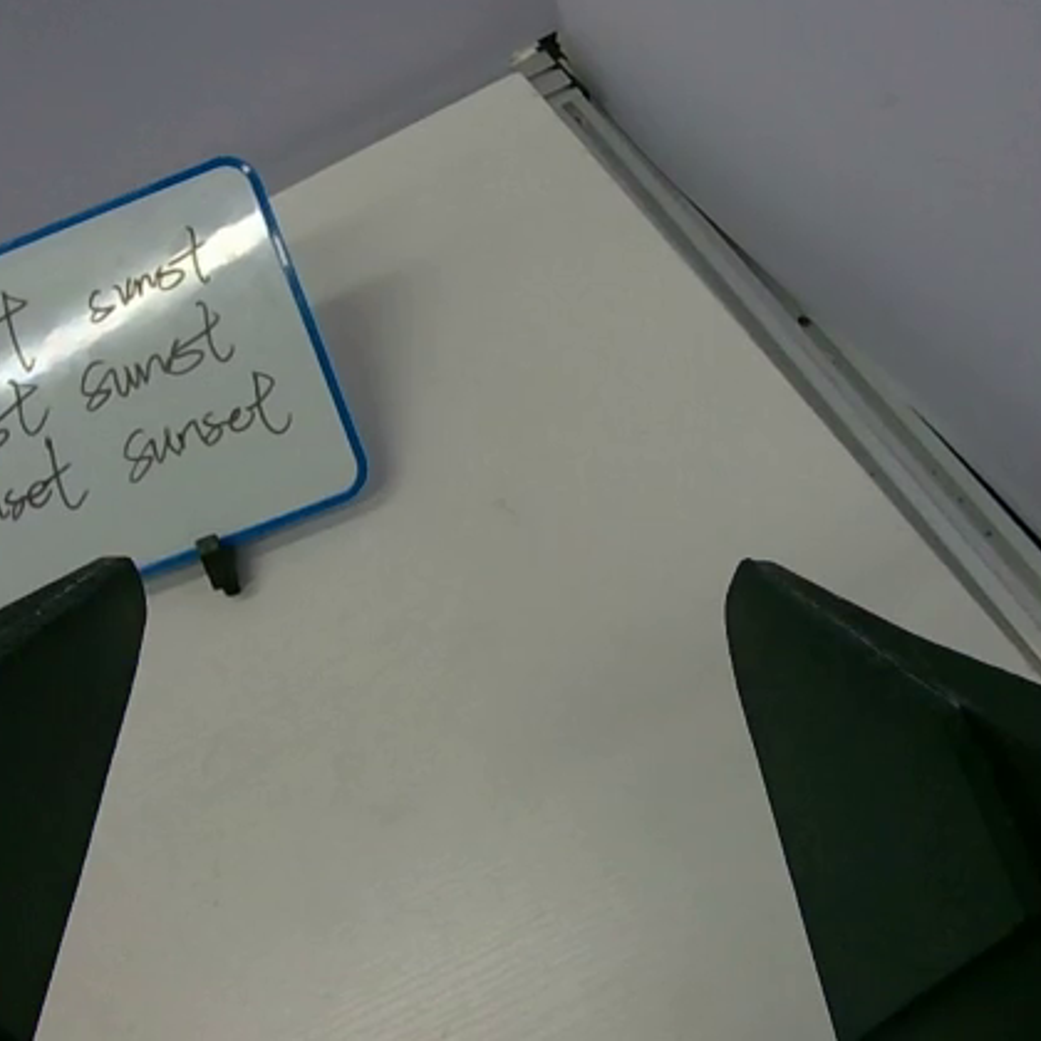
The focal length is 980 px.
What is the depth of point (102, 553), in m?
0.58
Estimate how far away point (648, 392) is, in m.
0.58
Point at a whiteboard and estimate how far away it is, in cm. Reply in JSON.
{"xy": [105, 385], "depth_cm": 57.0}
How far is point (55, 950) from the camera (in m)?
0.12
